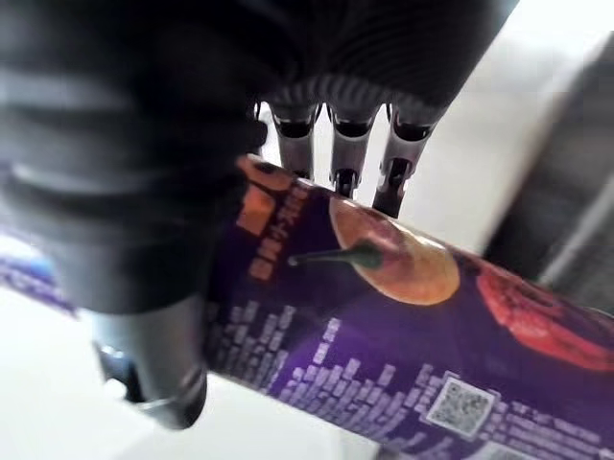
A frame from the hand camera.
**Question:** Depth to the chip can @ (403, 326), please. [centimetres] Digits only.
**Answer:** 8.4

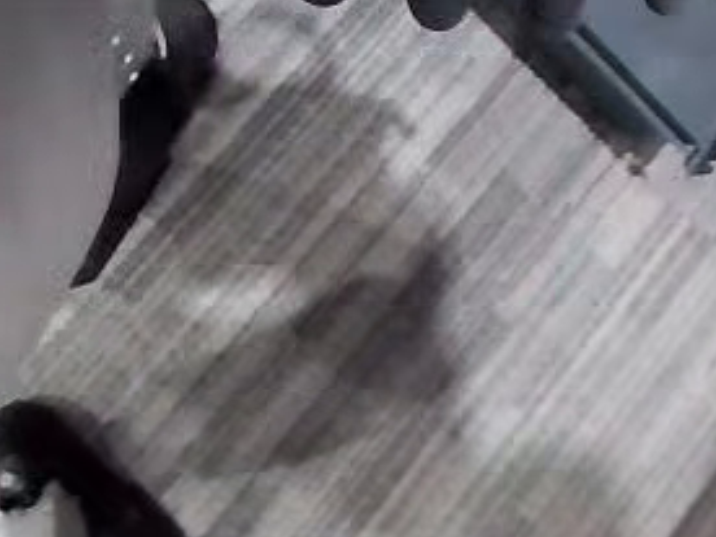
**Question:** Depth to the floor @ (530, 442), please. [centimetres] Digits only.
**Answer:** 67.3

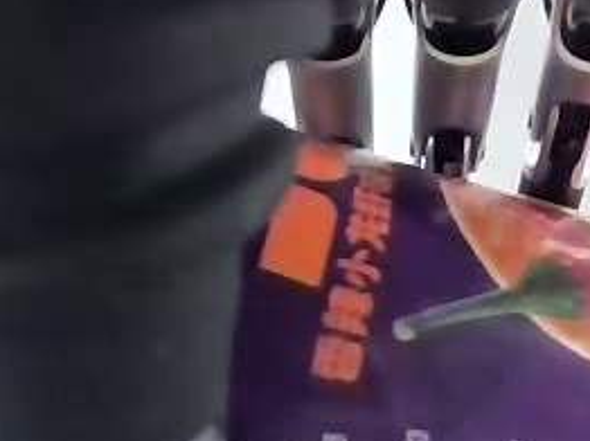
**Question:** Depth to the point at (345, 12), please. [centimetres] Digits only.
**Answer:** 9.8

